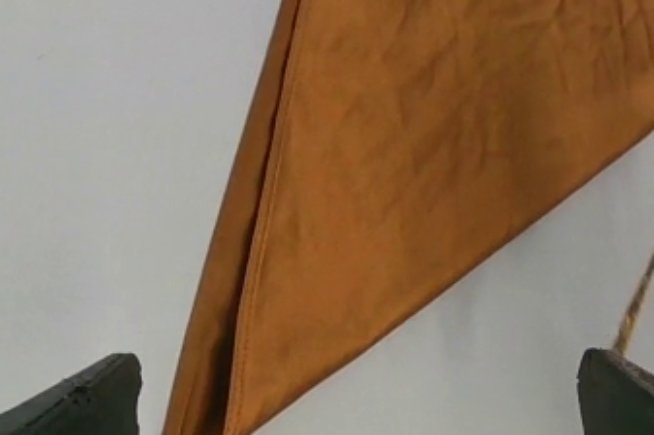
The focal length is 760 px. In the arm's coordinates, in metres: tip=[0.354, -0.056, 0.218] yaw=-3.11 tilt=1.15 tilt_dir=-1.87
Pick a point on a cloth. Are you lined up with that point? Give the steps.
Cloth: pixel (482, 39)
Spot straight below the gripper: (70, 390)
Error right in the picture ≈ 0.242 m
Error up in the picture ≈ 0.224 m
Picture right, in the arm's axes = (cos(yaw), sin(yaw)) = (cos(-3.11), sin(-3.11)) = (-1.000, -0.032)
Picture up, in the arm's axes = (-sin(yaw), cos(yaw)) = (0.032, -1.000)
Move = error right * picture right + error up * picture up = 0.242 * (-1.000, -0.032) + 0.224 * (0.032, -1.000) = (-0.235, -0.232) m
Target = tip + move = (0.354, -0.056) + (-0.235, -0.232) = (0.119, -0.288) m
Length of the move = sqrt((-0.235)^2 + (-0.232)^2) = 0.330 m
Lined up (within 0.02 m)? 0.330 >= 0.02, so no
